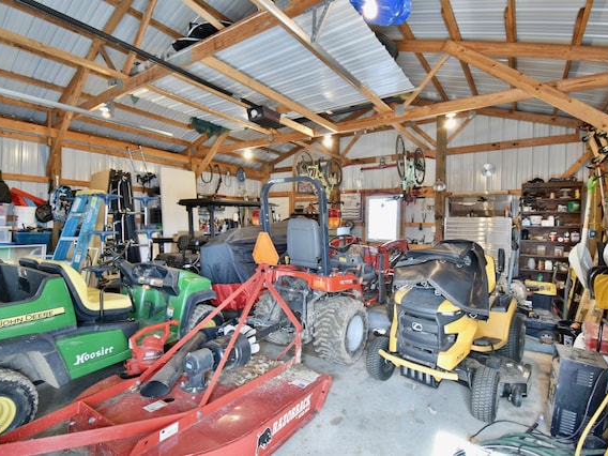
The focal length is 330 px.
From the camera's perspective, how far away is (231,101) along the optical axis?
5.09 metres

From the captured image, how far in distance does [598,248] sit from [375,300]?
320 cm

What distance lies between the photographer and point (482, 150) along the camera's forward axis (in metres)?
8.80

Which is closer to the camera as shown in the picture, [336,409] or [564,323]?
[336,409]

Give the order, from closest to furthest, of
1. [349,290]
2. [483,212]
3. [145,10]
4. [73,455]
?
[73,455]
[349,290]
[145,10]
[483,212]

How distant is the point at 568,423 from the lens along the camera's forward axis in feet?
7.44

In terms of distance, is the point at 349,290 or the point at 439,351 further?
the point at 349,290

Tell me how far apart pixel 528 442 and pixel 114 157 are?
388 inches

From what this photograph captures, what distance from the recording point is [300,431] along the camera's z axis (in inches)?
93.3

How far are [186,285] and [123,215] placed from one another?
3582 millimetres

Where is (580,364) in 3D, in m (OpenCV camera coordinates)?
(1.95, 0.96, 2.24)

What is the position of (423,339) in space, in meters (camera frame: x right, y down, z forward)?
(0.97, 0.91, 2.61)

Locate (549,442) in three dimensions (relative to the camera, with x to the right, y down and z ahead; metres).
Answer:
(1.72, 1.50, 2.24)

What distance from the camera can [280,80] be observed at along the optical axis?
14.6ft

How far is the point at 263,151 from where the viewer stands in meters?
12.2

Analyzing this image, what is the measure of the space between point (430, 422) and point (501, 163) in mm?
8038

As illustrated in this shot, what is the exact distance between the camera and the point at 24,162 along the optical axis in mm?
7160

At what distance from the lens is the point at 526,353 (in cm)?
386

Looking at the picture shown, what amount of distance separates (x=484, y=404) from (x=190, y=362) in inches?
85.7

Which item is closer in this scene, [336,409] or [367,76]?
[336,409]

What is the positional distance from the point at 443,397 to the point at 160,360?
241cm

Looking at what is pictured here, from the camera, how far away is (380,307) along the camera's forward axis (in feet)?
16.8

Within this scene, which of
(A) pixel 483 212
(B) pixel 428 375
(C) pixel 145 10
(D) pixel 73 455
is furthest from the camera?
(A) pixel 483 212
